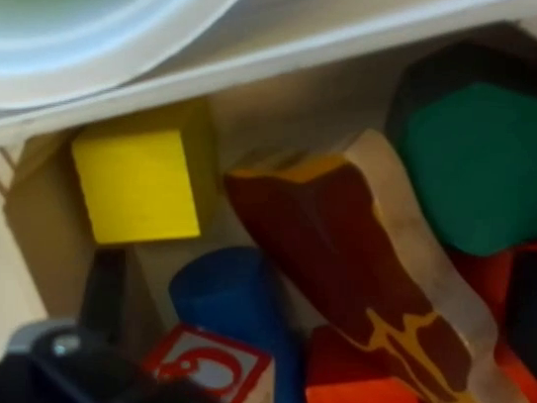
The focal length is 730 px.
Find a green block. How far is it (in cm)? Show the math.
Location: (483, 132)
Edge pixels: (446, 49), (532, 239)
Apparent size = √((532 - 446)² + (239 - 49)²) = 209 px
True size ≈ 4.8 cm
Depth = focal length × true size / apparent size = 730 × 4.8 / 209 = 16.8 cm
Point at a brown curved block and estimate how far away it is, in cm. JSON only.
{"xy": [324, 204], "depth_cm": 16.4}
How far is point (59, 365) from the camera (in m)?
0.110
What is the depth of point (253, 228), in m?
0.192
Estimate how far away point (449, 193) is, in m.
0.159
